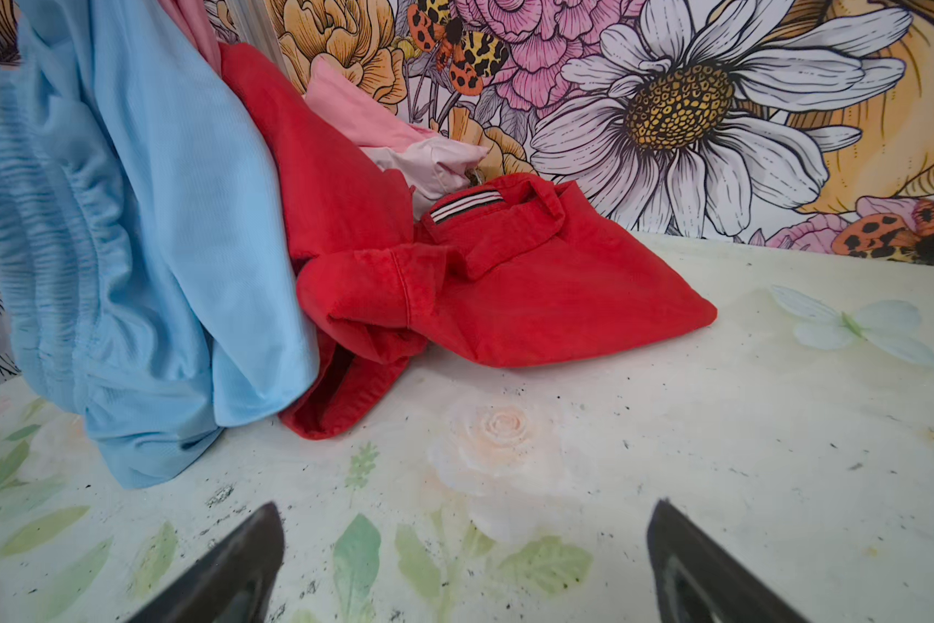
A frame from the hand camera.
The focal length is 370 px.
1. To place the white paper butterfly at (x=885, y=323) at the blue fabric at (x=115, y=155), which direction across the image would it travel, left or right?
left
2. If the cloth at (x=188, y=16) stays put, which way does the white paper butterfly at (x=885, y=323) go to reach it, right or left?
left
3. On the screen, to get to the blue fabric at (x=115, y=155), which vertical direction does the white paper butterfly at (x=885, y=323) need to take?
up
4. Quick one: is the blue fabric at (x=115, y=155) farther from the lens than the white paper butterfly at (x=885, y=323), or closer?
closer
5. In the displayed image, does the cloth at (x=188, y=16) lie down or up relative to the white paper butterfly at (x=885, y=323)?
up
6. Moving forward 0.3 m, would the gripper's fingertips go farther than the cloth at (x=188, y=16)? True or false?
true
